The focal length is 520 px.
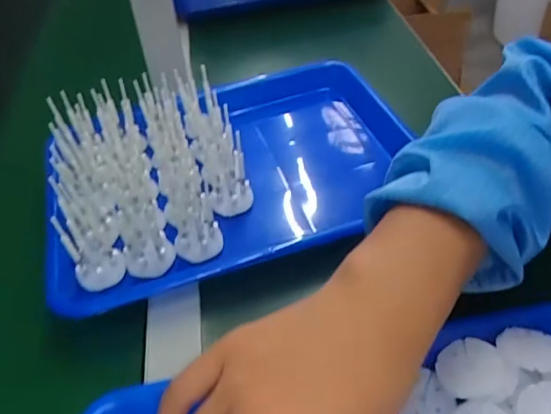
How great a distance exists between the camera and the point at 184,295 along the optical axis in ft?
1.266

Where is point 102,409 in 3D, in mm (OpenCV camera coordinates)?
(-102, 120, 310)

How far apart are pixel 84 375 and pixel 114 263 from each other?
0.489 metres

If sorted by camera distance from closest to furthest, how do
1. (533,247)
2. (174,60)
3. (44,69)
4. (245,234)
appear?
(533,247)
(245,234)
(174,60)
(44,69)

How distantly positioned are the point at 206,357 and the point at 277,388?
0.047 metres

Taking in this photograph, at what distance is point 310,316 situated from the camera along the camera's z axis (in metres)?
0.272

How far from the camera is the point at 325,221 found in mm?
443

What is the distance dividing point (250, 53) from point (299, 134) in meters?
0.264

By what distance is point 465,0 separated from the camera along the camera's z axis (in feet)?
7.002

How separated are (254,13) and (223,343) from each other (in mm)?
610

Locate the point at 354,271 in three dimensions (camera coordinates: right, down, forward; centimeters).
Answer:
(4.3, 3.5, 28.7)

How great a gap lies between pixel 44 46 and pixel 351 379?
122.9 cm

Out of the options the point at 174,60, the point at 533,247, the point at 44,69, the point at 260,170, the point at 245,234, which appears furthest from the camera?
the point at 44,69

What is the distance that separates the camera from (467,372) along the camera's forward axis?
31.5cm

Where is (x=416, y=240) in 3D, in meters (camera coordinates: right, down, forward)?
(0.080, 0.019, 0.298)

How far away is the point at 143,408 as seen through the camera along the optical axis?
321 mm

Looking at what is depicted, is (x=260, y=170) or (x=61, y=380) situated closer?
(x=260, y=170)

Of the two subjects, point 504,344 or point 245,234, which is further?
point 245,234

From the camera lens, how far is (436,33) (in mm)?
1240

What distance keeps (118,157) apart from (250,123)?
0.490ft

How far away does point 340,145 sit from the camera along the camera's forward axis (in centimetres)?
53.4

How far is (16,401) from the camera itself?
0.766 metres

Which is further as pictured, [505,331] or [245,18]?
[245,18]
